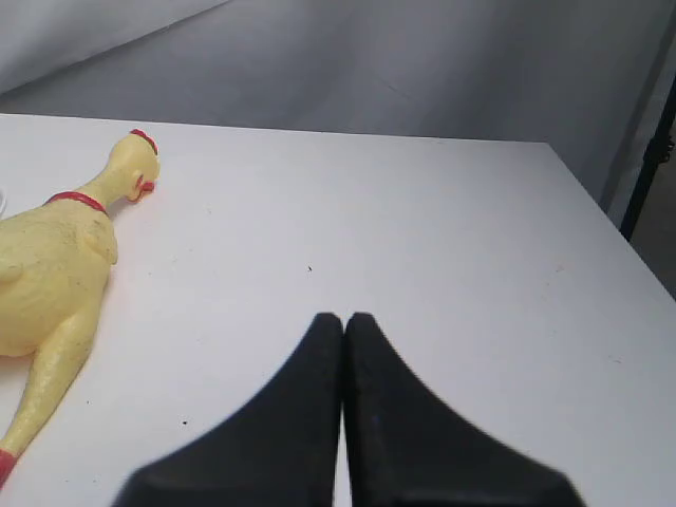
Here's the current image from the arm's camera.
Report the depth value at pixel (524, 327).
About 41.2 centimetres.
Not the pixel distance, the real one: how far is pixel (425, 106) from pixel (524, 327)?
About 57.4 centimetres.
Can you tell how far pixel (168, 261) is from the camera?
About 44.8 centimetres.
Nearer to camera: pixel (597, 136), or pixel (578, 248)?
Pixel (578, 248).
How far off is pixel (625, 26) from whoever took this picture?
About 83.0 centimetres.
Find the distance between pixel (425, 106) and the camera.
About 90.6 centimetres.
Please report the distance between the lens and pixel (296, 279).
About 44.0 centimetres.
